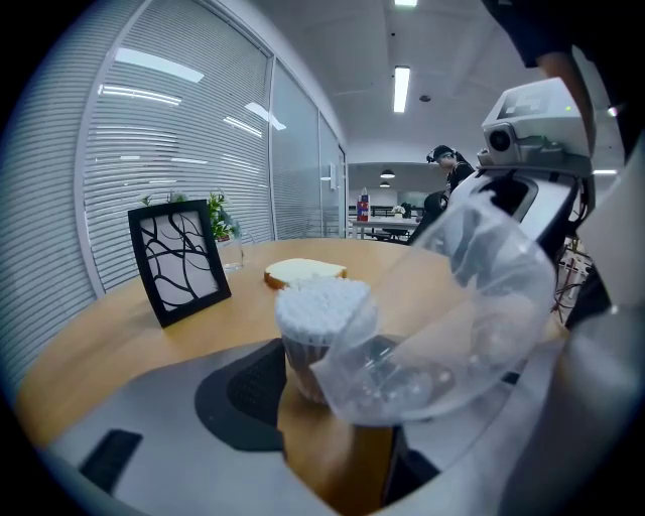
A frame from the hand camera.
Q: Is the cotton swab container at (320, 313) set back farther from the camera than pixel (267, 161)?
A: no
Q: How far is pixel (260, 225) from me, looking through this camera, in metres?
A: 0.982 metres
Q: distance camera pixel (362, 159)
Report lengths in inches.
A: 134.8 inches
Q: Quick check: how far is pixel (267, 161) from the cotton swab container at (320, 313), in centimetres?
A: 123.9 centimetres
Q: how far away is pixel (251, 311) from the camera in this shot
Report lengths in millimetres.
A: 185 millimetres
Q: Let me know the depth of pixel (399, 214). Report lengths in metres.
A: 2.105 metres
